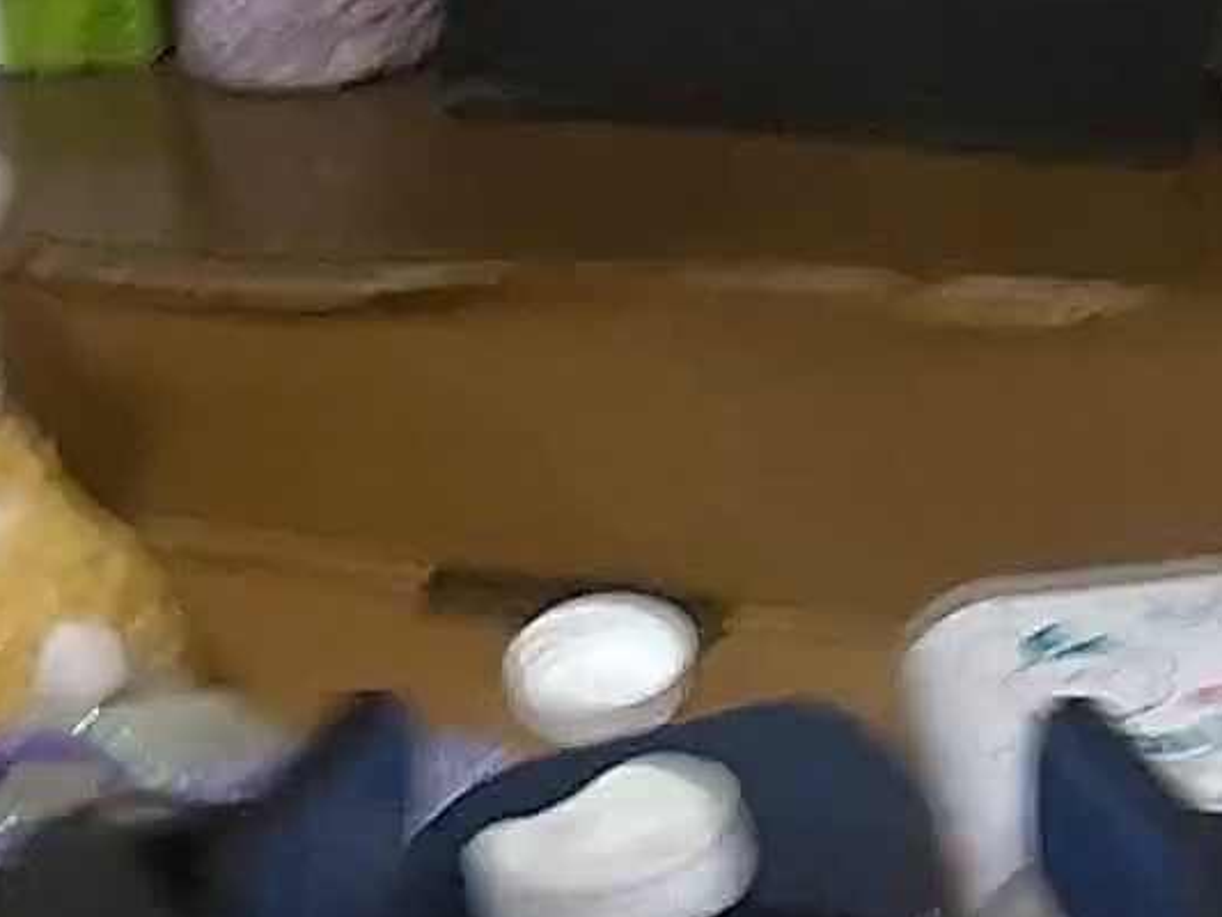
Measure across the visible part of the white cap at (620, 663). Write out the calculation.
Real span ~ 3.3 cm
Edges: (504, 683), (697, 651)
Span in the image = sqrt((697 - 504)**2 + (683 - 651)**2) = 196 px
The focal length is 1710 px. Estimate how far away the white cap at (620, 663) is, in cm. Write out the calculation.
Depth = focal length * real span / span in the image = 1710 * 3.3 / 196 = 28.8 cm
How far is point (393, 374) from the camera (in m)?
0.30
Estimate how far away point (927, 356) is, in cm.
27.8
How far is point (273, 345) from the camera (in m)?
0.31
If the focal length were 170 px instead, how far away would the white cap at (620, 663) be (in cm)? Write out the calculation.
Depth = focal length * real span / span in the image = 170 * 3.3 / 196 = 2.9 cm
